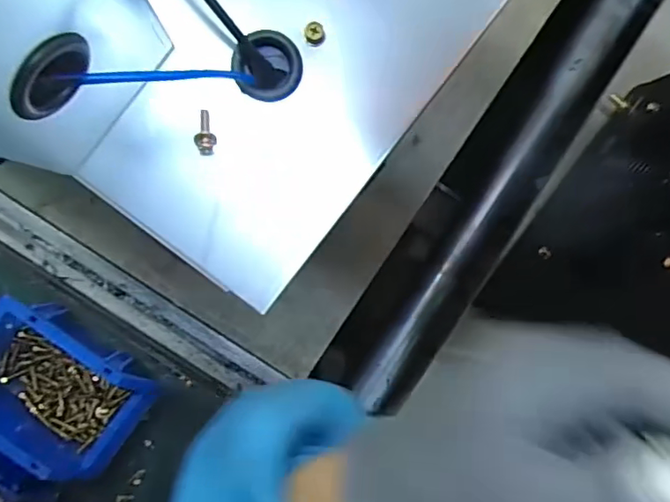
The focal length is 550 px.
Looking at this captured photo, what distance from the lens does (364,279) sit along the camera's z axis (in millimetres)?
583

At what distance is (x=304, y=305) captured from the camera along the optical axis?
22.26 inches

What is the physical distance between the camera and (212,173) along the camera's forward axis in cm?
29.1

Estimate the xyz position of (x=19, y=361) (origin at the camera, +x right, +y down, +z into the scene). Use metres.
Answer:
(-0.300, 0.105, 0.519)

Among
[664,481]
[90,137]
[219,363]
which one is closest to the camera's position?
[664,481]

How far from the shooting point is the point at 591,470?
7.00 inches

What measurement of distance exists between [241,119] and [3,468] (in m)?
0.381

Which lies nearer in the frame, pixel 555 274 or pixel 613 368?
pixel 613 368

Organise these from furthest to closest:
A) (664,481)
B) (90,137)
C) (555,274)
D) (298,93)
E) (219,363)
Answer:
(219,363)
(555,274)
(298,93)
(90,137)
(664,481)

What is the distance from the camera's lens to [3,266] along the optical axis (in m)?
0.535

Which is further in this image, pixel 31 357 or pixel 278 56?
pixel 31 357

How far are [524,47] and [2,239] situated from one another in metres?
0.572

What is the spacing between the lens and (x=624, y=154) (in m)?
0.494

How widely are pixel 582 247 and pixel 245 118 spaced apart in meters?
0.309

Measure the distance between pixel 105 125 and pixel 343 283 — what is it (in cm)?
37.4

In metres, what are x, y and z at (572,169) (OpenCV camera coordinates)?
(0.255, -0.088, 0.587)

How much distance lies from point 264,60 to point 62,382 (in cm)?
41.3

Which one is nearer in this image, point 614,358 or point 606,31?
point 614,358

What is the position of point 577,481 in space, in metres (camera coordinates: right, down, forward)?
(0.079, 0.075, 0.178)

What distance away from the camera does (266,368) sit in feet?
1.896

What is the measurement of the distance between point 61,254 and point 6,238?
52 mm

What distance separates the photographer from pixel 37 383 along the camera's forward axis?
0.511m

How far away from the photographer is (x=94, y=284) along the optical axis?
21.89 inches
